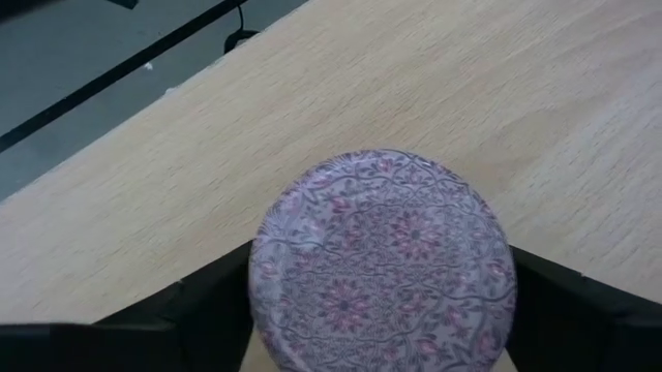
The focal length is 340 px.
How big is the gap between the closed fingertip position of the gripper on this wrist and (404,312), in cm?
3.5

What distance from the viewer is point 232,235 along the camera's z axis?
0.118 m

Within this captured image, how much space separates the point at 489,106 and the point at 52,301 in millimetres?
173

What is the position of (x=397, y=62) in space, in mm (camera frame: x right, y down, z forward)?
(27, -53, 139)

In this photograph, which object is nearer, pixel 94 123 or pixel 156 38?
pixel 94 123

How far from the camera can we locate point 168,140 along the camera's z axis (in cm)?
13.1

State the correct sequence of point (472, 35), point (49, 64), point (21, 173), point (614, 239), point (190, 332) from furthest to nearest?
1. point (49, 64)
2. point (21, 173)
3. point (472, 35)
4. point (614, 239)
5. point (190, 332)

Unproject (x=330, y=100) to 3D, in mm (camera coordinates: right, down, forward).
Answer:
(-1, -36, 134)

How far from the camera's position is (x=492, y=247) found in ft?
0.258

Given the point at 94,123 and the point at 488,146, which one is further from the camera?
the point at 94,123

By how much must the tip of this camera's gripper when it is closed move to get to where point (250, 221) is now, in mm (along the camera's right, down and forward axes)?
(-40, -8, 10)

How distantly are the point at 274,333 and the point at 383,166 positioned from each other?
4.8 centimetres

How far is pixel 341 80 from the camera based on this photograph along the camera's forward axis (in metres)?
0.138

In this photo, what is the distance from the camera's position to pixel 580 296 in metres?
0.064

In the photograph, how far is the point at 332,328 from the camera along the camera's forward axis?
0.076 metres

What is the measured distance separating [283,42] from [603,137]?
0.132m

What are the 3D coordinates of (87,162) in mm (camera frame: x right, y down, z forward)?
(-96, -10, 130)

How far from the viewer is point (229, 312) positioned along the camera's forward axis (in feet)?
0.258

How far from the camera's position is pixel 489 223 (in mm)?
82

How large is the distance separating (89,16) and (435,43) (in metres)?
1.954

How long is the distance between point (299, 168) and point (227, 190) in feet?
0.091

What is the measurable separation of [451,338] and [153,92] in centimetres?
151.9

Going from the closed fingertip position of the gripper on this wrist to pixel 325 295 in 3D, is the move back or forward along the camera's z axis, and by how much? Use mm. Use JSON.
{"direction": "back", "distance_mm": 31}

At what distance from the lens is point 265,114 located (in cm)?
13.4

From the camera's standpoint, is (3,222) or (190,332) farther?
(3,222)

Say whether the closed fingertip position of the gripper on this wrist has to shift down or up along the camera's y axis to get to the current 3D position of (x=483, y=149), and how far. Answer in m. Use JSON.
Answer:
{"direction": "up", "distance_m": 0.034}

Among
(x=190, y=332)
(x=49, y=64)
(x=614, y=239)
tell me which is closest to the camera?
(x=190, y=332)
